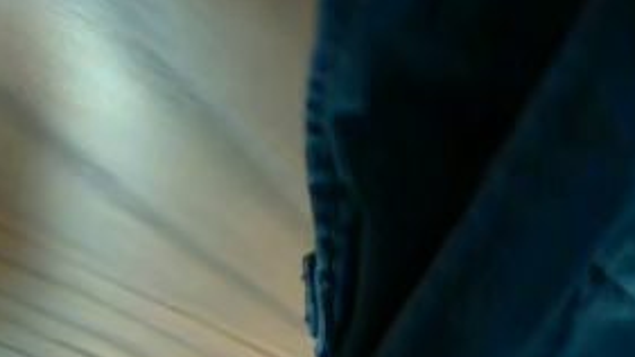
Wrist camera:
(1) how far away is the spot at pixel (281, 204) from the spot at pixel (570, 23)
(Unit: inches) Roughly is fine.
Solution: Approx. 2 inches.
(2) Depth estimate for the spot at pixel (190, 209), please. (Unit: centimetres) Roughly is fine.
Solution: Approx. 11 centimetres.
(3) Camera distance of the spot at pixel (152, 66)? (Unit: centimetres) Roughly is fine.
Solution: Approx. 9 centimetres.
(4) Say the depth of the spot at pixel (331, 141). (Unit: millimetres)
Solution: Approx. 101 millimetres.
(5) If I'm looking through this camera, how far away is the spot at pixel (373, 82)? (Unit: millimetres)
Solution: Approx. 95 millimetres.
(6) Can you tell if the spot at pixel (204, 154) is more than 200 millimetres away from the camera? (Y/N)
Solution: N.
